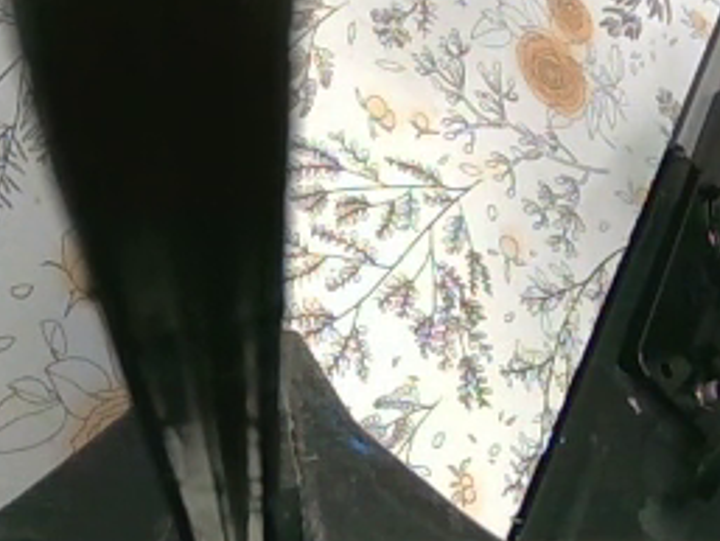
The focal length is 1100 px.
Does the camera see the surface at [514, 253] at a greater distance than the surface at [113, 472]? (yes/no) Yes
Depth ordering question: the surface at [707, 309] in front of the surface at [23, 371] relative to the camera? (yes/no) No
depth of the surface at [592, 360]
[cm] 40.8
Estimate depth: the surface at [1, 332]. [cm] 26.7
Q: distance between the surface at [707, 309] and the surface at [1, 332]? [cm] 29.4
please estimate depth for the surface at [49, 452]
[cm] 26.4
